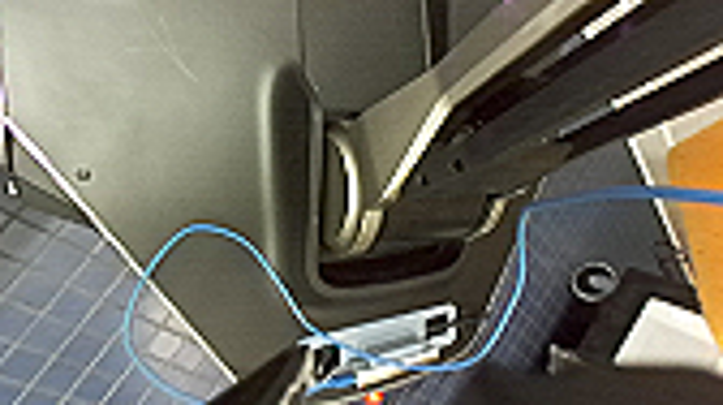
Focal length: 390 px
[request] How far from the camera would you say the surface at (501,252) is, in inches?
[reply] 21.0
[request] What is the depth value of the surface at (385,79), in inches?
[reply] 17.8
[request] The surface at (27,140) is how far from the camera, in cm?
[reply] 27.3
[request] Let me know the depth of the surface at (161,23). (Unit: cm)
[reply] 31.3
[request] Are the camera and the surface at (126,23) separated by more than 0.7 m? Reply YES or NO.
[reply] NO
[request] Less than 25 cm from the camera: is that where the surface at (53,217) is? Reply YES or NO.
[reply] NO
